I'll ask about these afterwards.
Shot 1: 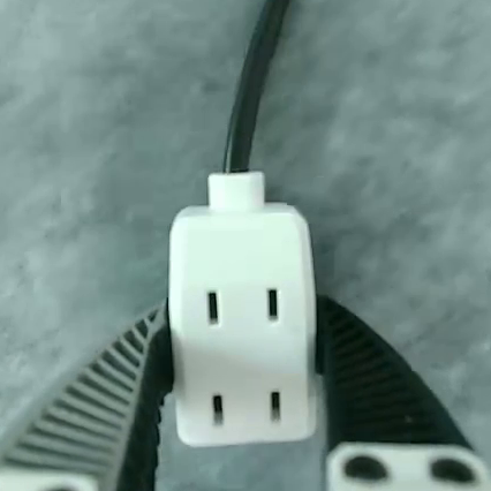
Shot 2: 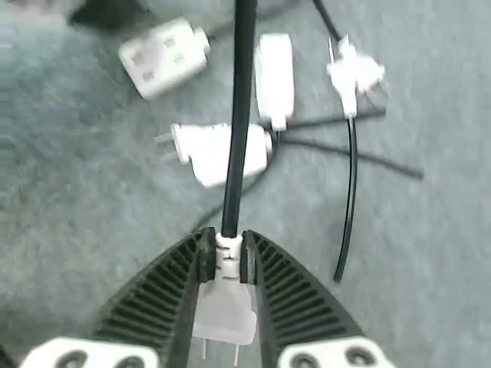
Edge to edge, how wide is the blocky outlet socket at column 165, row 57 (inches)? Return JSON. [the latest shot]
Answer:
{"value_in": 1.7}
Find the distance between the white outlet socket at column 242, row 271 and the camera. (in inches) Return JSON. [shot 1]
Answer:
{"value_in": 3.8}
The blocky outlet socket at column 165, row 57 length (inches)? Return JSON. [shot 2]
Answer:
{"value_in": 2.5}
